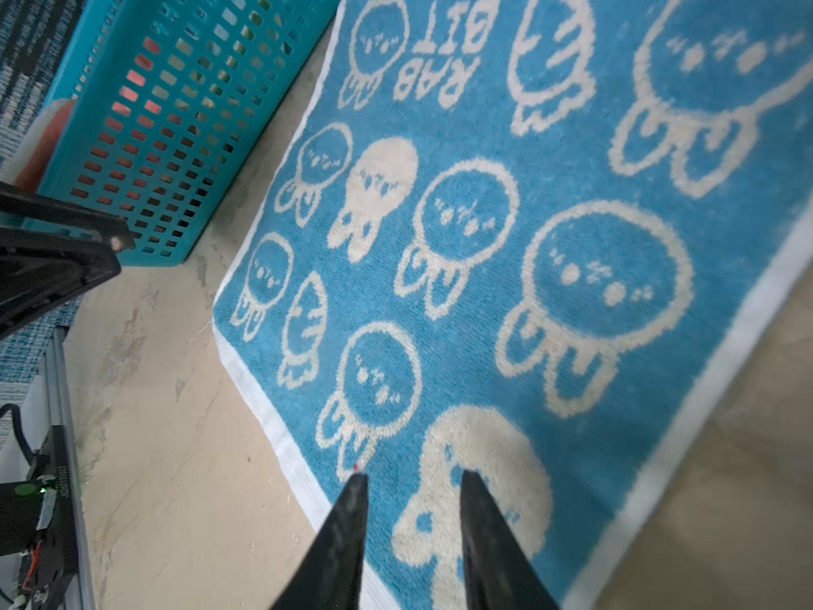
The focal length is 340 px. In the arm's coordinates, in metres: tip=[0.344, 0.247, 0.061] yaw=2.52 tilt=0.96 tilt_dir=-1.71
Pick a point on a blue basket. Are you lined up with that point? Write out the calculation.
Blue basket: at (177, 72)
Going straight down, the gripper lands at: (470, 480)
Offset right in the picture ≈ -0.159 m
Offset up in the picture ≈ 0.223 m
Picture right, in the arm's axes = (cos(yaw), sin(yaw)) = (cos(2.52), sin(2.52)) = (-0.813, 0.582)
Picture up, in the arm's axes = (-sin(yaw), cos(yaw)) = (-0.582, -0.813)
Move = offset right · picture right + offset up · picture up = -0.159 · (-0.813, 0.582) + 0.223 · (-0.582, -0.813) = (-0.001, -0.274) m
New position = tip + move = (0.344, 0.247) + (-0.001, -0.274) = (0.343, -0.027) m
Distance to move = √((-0.001)² + (-0.274)²) = 0.274 m
Lined up (within 0.02 m)? 0.274 ≥ 0.02, so no
